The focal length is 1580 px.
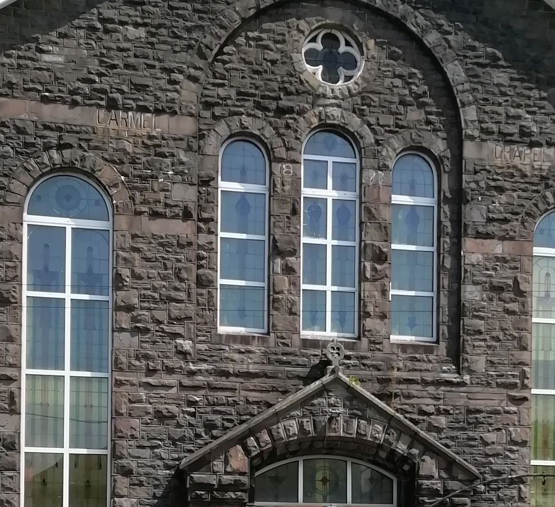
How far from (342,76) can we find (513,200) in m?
2.92

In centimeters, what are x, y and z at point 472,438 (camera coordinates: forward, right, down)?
(2140, 265, 251)

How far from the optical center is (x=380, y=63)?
21.9 metres

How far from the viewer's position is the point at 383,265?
2154 centimetres

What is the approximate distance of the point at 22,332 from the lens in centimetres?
2037

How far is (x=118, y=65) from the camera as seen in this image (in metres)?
21.0

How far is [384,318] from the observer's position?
70.3 feet

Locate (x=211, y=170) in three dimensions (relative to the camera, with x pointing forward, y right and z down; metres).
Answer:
(21.10, -0.87, -1.10)

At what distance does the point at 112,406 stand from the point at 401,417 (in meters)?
3.78

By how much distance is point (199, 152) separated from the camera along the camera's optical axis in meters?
21.1

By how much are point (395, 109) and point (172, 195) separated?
3390mm

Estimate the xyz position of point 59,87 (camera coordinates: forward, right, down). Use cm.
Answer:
(2080, -282, -214)

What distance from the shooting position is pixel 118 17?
2109 cm

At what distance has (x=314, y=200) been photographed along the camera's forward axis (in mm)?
21591

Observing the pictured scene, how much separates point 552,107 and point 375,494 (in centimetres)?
599

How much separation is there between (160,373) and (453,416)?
4.05 metres

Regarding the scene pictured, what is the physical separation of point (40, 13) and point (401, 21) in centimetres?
491

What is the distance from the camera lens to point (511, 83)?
2223 cm
